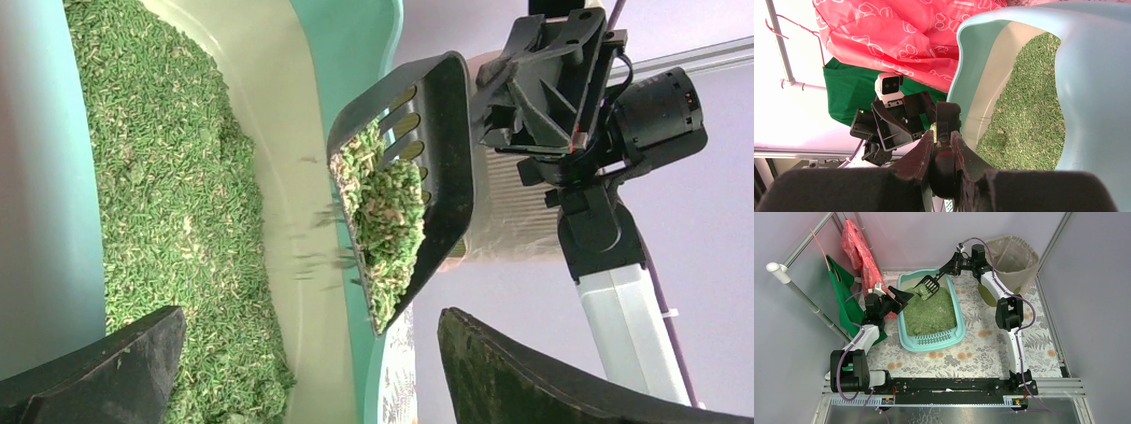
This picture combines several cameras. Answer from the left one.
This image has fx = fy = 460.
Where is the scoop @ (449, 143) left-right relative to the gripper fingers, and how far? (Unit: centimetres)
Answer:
7.1 centimetres to the right
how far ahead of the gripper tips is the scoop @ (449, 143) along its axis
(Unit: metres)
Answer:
0.120 metres
